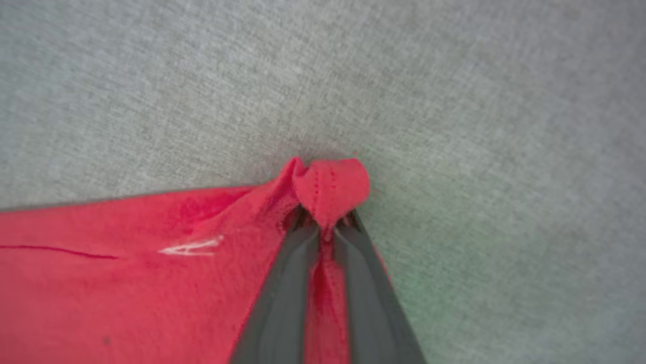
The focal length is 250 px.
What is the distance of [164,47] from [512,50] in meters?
0.101

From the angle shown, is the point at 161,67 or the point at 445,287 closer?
the point at 161,67

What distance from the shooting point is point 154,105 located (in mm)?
70

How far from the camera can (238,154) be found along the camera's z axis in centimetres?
7.4

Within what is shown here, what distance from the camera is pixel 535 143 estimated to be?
78 mm

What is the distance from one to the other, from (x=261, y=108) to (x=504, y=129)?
0.247 feet

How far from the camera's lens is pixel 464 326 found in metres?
0.093

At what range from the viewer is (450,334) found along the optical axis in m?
0.093

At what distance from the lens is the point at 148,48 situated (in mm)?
66

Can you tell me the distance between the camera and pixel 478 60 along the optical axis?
0.072 meters

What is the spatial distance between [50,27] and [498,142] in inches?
5.36

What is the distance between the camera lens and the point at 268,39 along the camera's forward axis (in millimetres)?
68

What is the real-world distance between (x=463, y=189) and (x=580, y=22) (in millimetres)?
63

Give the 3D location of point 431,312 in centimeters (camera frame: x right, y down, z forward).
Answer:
(4.1, 4.9, 9.0)

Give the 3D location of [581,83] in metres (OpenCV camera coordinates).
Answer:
(0.084, -0.031, 0.075)

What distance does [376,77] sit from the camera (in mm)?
71

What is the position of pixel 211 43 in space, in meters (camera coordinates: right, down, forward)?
(-0.030, -0.037, 0.067)

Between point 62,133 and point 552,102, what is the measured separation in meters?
0.152

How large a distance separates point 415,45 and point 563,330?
130 mm
